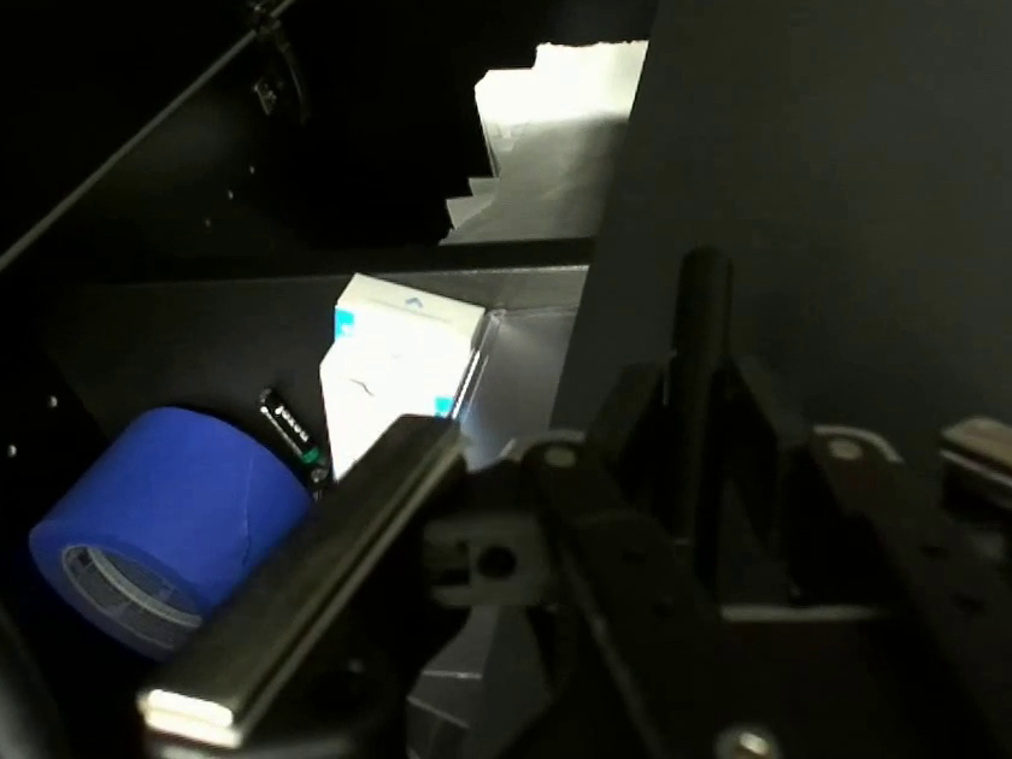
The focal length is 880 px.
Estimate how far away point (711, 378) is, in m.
0.167
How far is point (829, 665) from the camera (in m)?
0.089
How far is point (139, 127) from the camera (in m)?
0.516
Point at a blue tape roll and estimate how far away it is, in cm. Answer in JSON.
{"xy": [151, 540], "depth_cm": 38.4}
